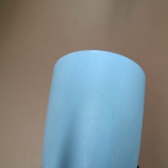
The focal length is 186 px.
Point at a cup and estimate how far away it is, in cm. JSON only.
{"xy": [93, 139], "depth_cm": 10.2}
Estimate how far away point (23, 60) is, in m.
0.498
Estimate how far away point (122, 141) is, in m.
0.107
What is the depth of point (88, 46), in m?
0.525
